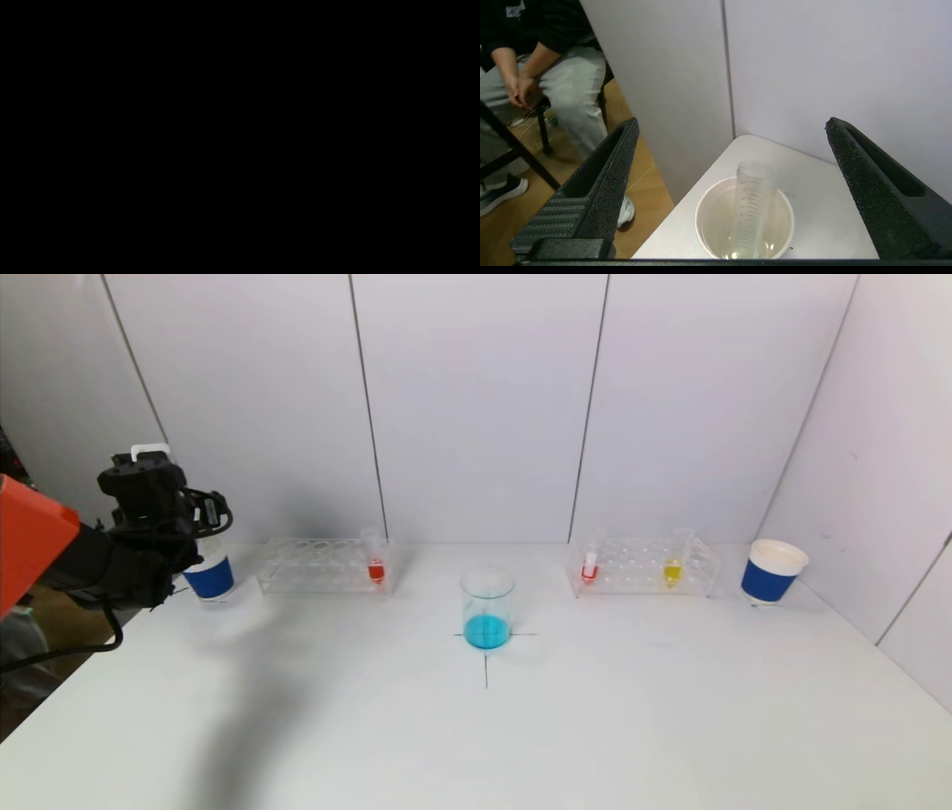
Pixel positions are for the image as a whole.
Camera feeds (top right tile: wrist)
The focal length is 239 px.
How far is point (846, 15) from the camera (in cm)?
22.0
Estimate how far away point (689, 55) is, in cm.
41.4
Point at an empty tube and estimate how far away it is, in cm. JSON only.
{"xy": [751, 206], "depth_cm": 21.7}
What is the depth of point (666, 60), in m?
0.48
